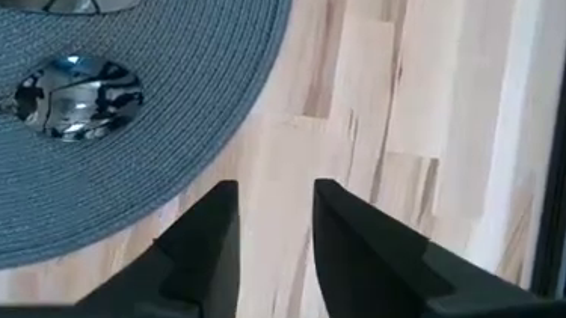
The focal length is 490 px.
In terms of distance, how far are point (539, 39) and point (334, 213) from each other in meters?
0.35

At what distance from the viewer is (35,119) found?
0.810 feet

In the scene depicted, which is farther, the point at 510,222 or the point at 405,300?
the point at 510,222

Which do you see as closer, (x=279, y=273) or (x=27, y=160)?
(x=27, y=160)

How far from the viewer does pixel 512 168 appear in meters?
0.38

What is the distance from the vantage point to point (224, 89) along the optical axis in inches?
11.36

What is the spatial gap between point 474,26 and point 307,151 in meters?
0.15

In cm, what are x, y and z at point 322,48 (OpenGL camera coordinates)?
(2.4, 7.0, -31.0)

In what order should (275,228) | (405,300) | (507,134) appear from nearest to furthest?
(405,300) → (275,228) → (507,134)

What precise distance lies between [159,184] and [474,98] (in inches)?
9.00

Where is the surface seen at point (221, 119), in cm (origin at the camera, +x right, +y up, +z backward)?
(-3.8, 2.4, -29.0)

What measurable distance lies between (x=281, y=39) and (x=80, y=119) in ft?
0.42

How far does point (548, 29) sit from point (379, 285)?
0.37 meters

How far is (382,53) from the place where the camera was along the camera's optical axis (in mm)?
327

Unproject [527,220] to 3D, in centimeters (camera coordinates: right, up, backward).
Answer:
(18.1, -4.5, -39.0)

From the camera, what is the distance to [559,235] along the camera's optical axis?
383 millimetres

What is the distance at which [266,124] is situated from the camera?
0.990ft

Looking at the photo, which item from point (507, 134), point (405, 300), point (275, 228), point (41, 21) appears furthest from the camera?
point (507, 134)

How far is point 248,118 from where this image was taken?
0.974 ft

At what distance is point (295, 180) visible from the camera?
0.31 meters

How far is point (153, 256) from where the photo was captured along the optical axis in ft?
0.23

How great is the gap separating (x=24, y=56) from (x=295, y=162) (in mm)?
168

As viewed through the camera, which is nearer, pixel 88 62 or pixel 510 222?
pixel 88 62
